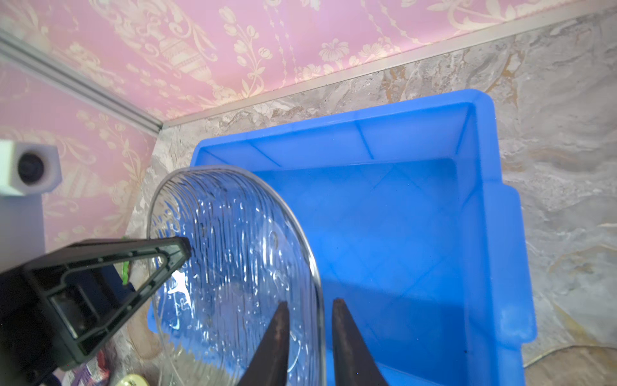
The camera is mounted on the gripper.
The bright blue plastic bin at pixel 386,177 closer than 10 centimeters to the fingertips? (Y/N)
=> N.
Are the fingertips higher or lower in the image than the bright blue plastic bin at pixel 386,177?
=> Lower.
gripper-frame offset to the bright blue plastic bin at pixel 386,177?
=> Right by 10.1 centimeters; down by 2.6 centimeters; forward by 19.1 centimeters.
